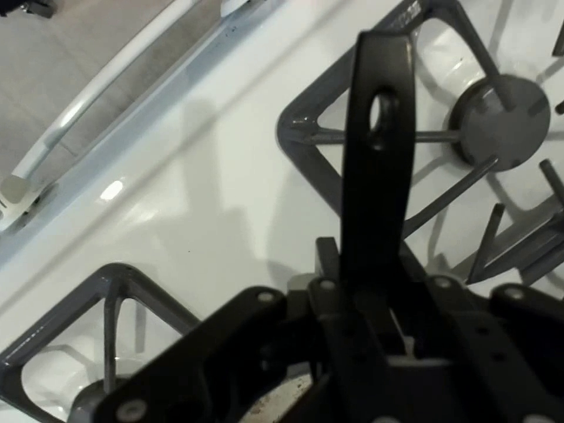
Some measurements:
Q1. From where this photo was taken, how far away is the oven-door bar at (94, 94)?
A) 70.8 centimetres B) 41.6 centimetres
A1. B

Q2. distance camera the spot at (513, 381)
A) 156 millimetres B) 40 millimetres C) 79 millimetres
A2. C

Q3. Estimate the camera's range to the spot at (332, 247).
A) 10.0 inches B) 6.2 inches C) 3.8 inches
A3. B

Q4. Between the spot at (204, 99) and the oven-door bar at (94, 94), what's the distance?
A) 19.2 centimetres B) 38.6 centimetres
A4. A

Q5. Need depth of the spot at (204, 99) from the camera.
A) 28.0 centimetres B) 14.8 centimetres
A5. A

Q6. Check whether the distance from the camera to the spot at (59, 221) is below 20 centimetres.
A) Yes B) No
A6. B

